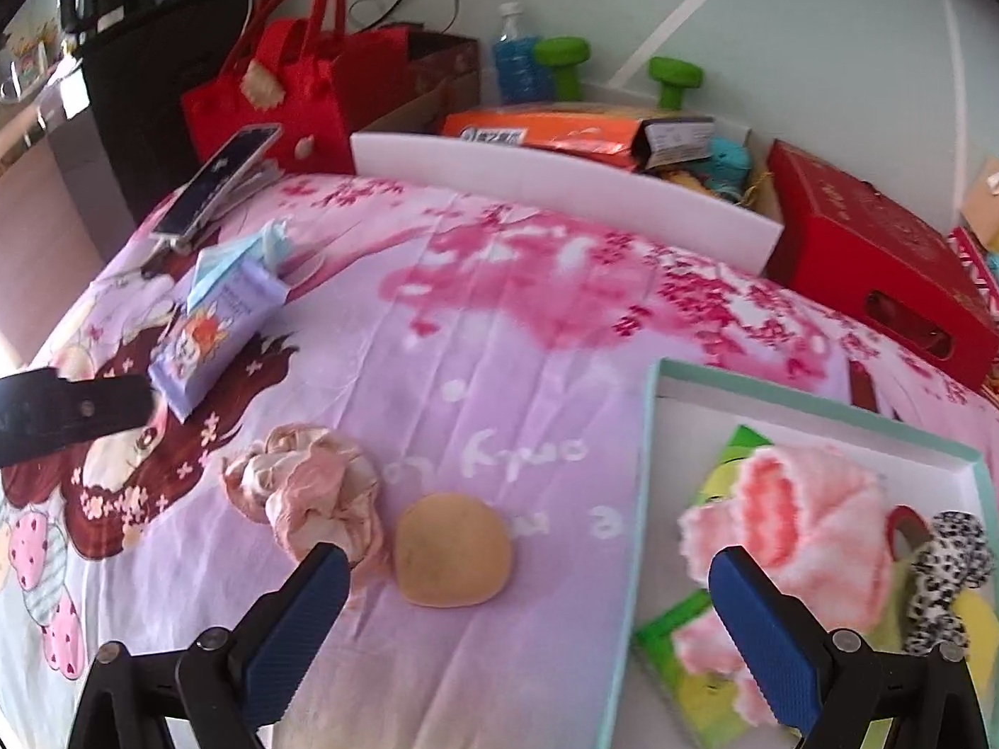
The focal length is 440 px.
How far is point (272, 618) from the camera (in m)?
0.071
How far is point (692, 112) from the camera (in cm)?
47.0
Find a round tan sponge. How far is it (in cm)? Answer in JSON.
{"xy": [453, 551], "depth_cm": 16.9}
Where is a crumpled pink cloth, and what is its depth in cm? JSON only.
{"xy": [314, 490], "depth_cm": 15.5}
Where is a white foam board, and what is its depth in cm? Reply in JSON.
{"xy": [561, 182], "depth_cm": 33.0}
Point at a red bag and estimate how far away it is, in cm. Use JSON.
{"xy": [271, 104], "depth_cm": 33.8}
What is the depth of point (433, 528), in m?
0.173
